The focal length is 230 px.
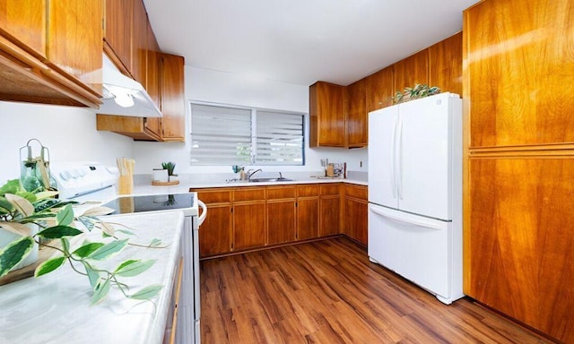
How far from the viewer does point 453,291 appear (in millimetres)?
1762

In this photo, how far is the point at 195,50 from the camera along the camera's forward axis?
250 cm

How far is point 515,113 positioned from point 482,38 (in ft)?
2.08

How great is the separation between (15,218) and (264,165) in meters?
2.93

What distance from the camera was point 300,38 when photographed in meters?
2.22

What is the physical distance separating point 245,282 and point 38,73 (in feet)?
6.52

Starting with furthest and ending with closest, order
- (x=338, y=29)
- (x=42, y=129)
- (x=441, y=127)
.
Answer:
(x=338, y=29) > (x=441, y=127) > (x=42, y=129)

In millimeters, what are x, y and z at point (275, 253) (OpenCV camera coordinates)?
(-135, 974, 2732)

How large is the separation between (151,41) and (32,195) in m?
2.07

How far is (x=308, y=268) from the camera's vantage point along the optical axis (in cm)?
233

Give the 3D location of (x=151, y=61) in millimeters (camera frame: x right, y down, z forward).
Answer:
(-1227, -1000, 2055)

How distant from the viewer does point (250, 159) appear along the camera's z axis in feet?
10.9

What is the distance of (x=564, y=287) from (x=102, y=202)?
2.63m

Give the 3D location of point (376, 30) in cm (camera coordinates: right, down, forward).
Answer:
(83, -131, 211)

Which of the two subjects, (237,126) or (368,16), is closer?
(368,16)

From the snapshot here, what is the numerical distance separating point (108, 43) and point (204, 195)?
5.68 ft

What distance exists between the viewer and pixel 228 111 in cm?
321

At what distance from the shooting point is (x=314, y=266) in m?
2.37

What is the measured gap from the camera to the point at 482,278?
1.69 m

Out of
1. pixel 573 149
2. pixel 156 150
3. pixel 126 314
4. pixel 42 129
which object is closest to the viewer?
pixel 126 314

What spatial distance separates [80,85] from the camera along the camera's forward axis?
648 millimetres

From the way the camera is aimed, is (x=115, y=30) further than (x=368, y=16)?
No
